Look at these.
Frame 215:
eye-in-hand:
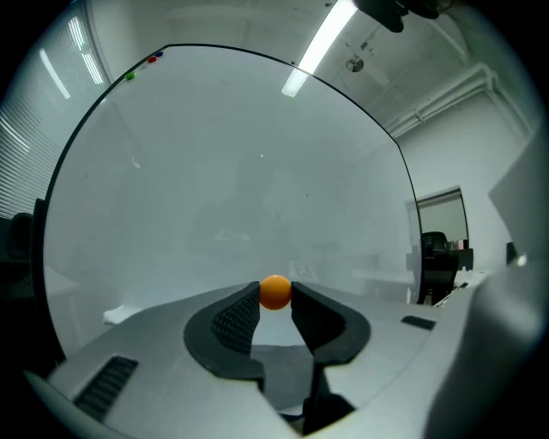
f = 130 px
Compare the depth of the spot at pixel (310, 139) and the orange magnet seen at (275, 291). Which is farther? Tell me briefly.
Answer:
That would be the spot at pixel (310, 139).
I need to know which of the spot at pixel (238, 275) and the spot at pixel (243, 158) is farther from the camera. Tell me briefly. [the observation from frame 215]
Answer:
I'd go with the spot at pixel (243, 158).
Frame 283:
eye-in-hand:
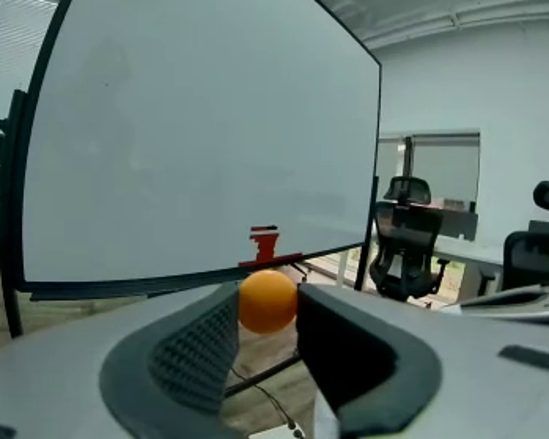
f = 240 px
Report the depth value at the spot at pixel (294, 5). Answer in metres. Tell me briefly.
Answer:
About 0.537 m.
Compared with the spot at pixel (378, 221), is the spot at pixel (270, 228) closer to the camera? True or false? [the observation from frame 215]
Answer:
True
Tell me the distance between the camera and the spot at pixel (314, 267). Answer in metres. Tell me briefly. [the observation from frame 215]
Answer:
I'd say 0.172 m.
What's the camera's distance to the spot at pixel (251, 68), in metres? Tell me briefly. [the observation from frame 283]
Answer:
0.497 m.
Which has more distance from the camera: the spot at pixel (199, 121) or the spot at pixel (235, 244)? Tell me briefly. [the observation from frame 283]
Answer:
The spot at pixel (235, 244) lies farther out.
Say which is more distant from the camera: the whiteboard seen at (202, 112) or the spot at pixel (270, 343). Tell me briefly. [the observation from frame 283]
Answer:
The spot at pixel (270, 343) is further.
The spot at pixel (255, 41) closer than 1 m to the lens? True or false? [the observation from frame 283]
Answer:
True
